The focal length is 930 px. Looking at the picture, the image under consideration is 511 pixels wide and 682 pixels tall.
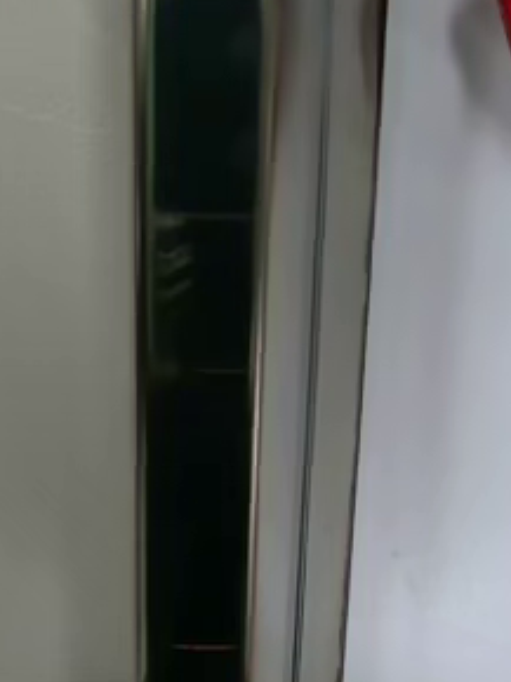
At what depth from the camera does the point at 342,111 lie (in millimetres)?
105

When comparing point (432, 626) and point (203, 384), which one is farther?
point (432, 626)

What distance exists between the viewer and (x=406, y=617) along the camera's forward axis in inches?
4.86

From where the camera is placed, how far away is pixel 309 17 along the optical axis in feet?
0.33

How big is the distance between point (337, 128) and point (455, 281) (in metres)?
0.02

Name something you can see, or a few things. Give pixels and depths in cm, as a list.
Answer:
- metal tray [213, 149]: 8.6 cm

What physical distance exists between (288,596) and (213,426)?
4.1 centimetres

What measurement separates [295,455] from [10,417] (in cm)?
3.7

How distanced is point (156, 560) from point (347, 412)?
32 mm

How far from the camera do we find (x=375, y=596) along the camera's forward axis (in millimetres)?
123

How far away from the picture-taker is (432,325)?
11.1 centimetres

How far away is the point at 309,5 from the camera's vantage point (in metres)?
0.10

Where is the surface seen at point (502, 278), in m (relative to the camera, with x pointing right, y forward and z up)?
(0.028, 0.109, 0.007)

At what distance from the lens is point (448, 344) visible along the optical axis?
0.366 ft

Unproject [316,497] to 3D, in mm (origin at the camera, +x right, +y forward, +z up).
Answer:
(8, 120, -20)

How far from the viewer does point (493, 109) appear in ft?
0.34

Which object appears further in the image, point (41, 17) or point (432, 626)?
point (432, 626)
